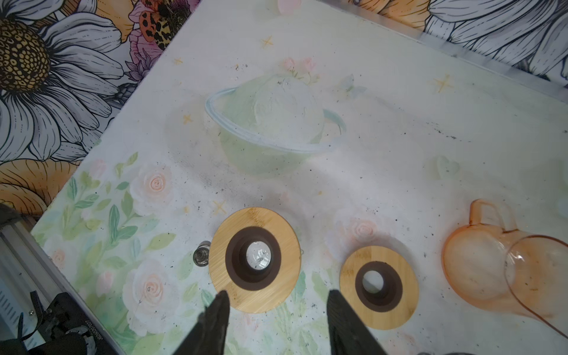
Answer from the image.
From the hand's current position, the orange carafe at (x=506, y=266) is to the right.
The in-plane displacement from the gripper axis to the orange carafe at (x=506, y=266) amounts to 12 in right and 5 in down.
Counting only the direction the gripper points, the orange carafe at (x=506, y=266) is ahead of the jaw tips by 5 in.
